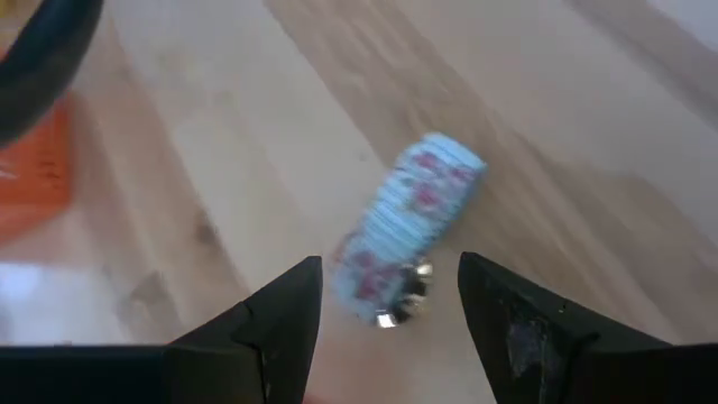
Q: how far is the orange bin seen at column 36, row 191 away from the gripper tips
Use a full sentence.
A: Distance from the claw tips to the orange bin seen at column 36, row 191 is estimated at 21.9 centimetres.
